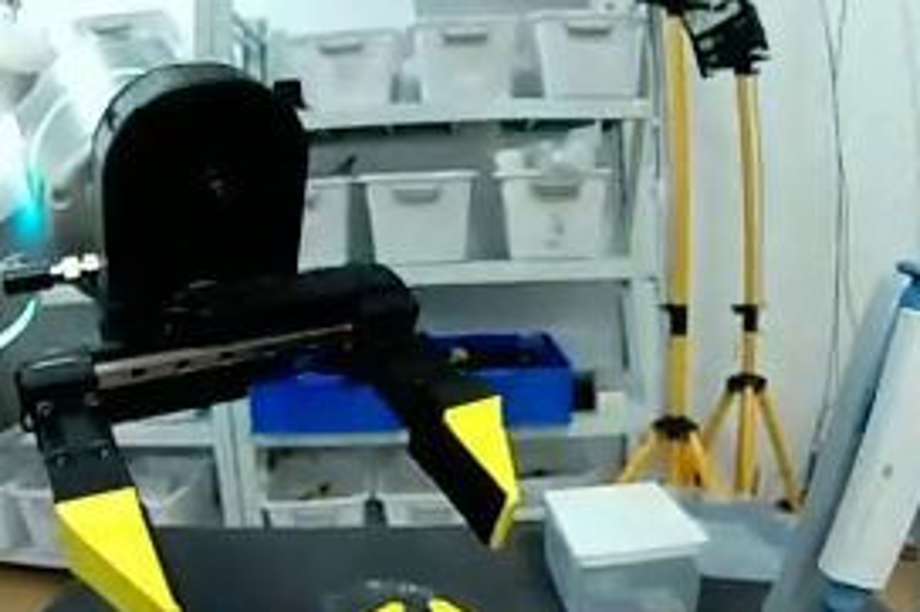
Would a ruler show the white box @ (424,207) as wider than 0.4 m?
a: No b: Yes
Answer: a
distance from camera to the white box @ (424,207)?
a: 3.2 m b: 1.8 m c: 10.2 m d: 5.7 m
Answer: b
